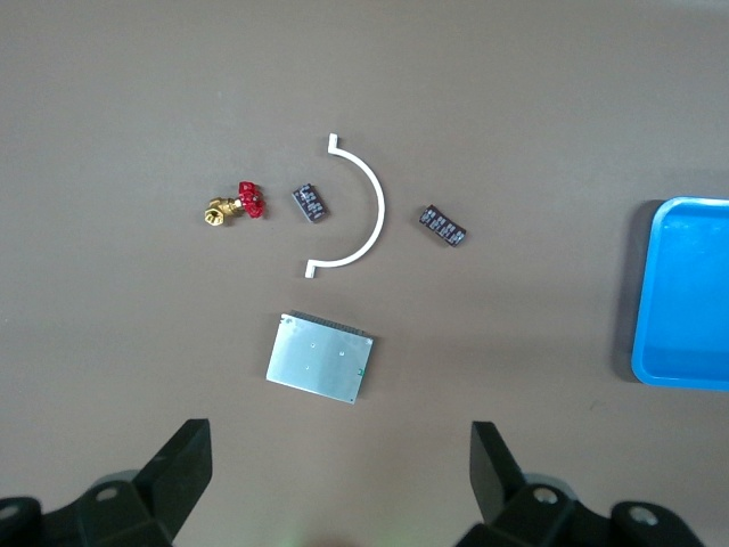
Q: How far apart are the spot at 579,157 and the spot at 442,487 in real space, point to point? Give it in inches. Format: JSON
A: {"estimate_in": 20.6}
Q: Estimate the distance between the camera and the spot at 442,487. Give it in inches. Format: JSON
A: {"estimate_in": 26.5}
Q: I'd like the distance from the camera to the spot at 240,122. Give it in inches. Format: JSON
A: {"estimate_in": 24.0}
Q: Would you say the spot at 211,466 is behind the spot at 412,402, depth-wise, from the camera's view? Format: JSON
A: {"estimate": false}
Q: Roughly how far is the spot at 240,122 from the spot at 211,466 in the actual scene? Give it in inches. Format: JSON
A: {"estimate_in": 21.5}
